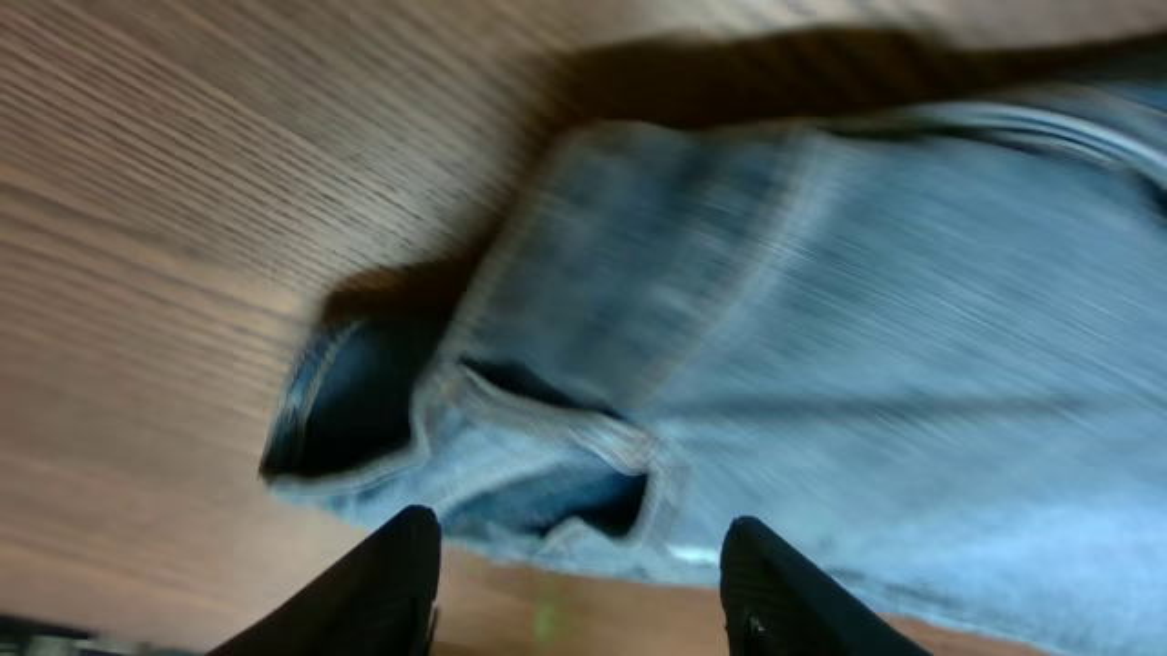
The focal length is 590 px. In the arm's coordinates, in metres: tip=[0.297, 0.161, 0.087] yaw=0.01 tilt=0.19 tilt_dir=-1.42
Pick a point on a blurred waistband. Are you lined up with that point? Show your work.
Blurred waistband: pixel (546, 438)
Going straight down, the gripper lands at: (576, 358)
Error right in the picture ≈ -0.007 m
Error up in the picture ≈ -0.022 m
Picture right, in the arm's axes = (cos(yaw), sin(yaw)) = (cos(0.01), sin(0.01)) = (1.000, 0.010)
Picture up, in the arm's axes = (-sin(yaw), cos(yaw)) = (-0.010, 1.000)
Move = error right × picture right + error up × picture up = -0.007 × (1.000, 0.010) + (-0.022) × (-0.010, 1.000) = (-0.007, -0.022) m
Goal = tip + move = (0.297, 0.161) + (-0.007, -0.022) = (0.290, 0.139) m
Length of the move = √((-0.007)² + (-0.022)²) = 0.023 m
Lined up (within 0.02 m)? 0.023 ≥ 0.02, so no
